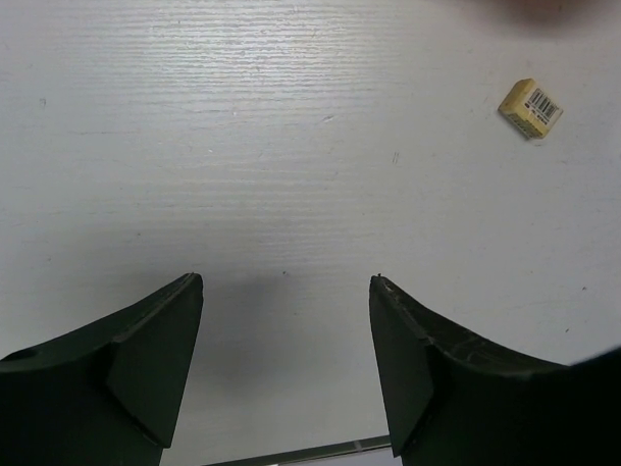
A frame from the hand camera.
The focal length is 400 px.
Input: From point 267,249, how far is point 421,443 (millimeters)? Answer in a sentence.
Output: Point 421,443 lies at a distance from point 267,249 of about 169 millimeters.
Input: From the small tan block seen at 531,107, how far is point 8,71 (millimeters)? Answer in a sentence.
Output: Point 8,71 lies at a distance from the small tan block seen at 531,107 of about 291 millimeters.
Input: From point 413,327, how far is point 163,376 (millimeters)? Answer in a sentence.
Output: Point 163,376 lies at a distance from point 413,327 of about 68 millimeters.
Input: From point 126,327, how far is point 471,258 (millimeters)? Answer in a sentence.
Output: Point 471,258 lies at a distance from point 126,327 of about 241 millimeters.
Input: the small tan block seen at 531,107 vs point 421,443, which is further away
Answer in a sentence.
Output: Comparing point 421,443 and the small tan block seen at 531,107, the more distant object is the small tan block seen at 531,107.
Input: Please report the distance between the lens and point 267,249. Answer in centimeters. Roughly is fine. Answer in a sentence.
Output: The camera is separated from point 267,249 by 24 centimeters.
